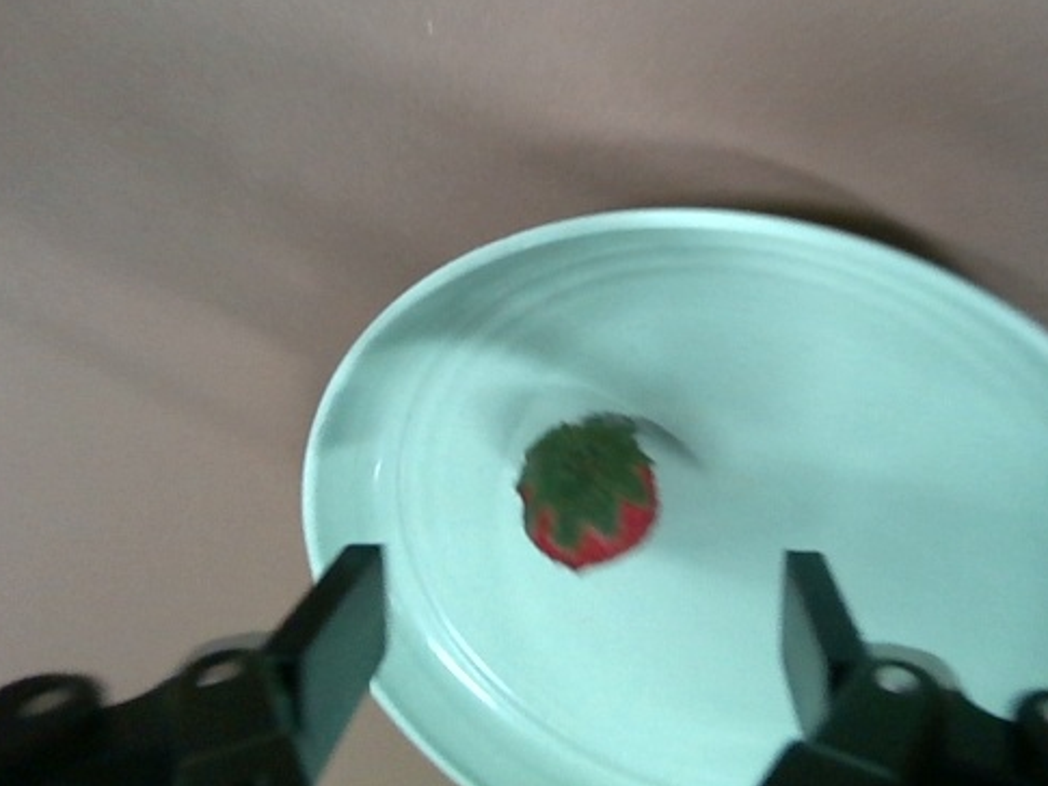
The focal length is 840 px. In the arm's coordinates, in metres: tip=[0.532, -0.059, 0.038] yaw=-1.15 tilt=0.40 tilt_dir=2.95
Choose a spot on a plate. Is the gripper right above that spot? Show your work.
Plate: pixel (973, 482)
Where the gripper would land: (603, 559)
Error right in the picture ≈ 0.075 m
Error up in the picture ≈ 0.014 m
Picture right, in the arm's axes = (cos(yaw), sin(yaw)) = (cos(-1.15), sin(-1.15)) = (0.408, -0.913)
Picture up, in the arm's axes = (-sin(yaw), cos(yaw)) = (0.913, 0.408)
Move = error right × picture right + error up × picture up = 0.075 × (0.408, -0.913) + 0.014 × (0.913, 0.408) = (0.043, -0.063) m
Goal = tip + move = (0.532, -0.059) + (0.043, -0.063) = (0.575, -0.122) m
Distance to move = √(0.043² + (-0.063)²) = 0.076 m
Lined up (within 0.02 m)? 0.076 ≥ 0.02, so no
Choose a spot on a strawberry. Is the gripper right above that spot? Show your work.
Strawberry: pixel (588, 491)
Where the gripper would land: (603, 559)
Error right in the picture ≈ -0.004 m
Error up in the picture ≈ 0.014 m
Picture right, in the arm's axes = (cos(yaw), sin(yaw)) = (cos(-1.15), sin(-1.15)) = (0.408, -0.913)
Picture up, in the arm's axes = (-sin(yaw), cos(yaw)) = (0.913, 0.408)
Move = error right × picture right + error up × picture up = -0.004 × (0.408, -0.913) + 0.014 × (0.913, 0.408) = (0.011, 0.009) m
Goal = tip + move = (0.532, -0.059) + (0.011, 0.009) = (0.543, -0.050) m
Distance to move = √(0.011² + 0.009²) = 0.014 m
Lined up (within 0.02 m)? 0.014 < 0.02, so yes
